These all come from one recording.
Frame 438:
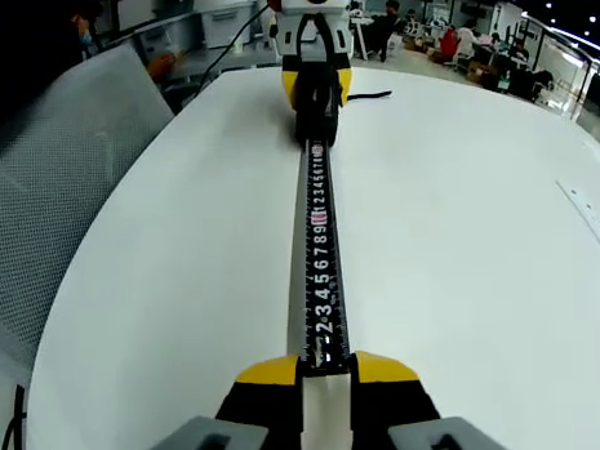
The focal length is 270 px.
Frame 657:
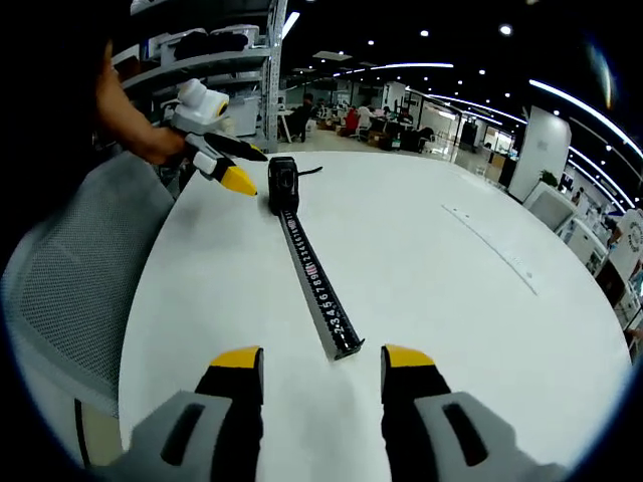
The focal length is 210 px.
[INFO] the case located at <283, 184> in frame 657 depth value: 0.31 meters
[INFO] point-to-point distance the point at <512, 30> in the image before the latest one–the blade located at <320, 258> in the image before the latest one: 5.62 meters
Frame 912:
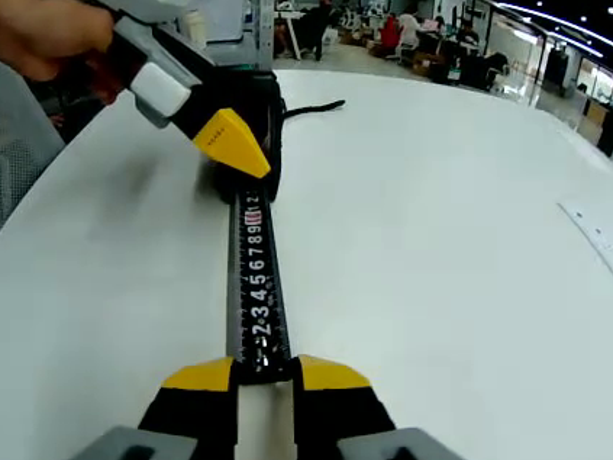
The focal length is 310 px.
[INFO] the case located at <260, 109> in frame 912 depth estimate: 0.19 meters
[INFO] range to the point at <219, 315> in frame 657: 0.19 meters
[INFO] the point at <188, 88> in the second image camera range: 0.17 meters
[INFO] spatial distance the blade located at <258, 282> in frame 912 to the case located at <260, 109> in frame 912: 0.12 meters
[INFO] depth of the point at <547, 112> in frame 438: 0.52 meters
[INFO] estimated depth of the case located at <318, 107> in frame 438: 0.26 meters
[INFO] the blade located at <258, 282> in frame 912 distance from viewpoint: 0.15 meters
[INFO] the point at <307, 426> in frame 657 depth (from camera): 0.12 meters
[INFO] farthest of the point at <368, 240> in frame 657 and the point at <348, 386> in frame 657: The point at <368, 240> in frame 657
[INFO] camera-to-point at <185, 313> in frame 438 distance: 0.16 meters
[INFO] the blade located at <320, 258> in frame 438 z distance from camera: 0.17 meters
